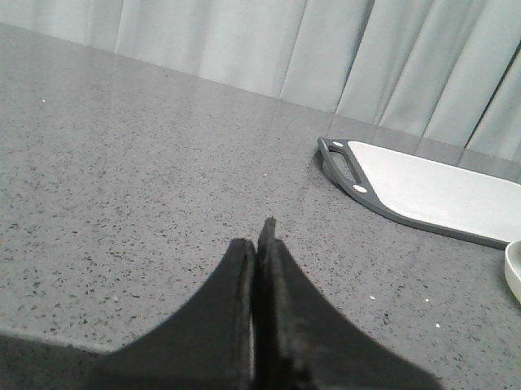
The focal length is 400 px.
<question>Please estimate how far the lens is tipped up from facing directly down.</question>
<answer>64°</answer>
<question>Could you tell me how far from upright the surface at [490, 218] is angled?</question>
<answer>89°</answer>
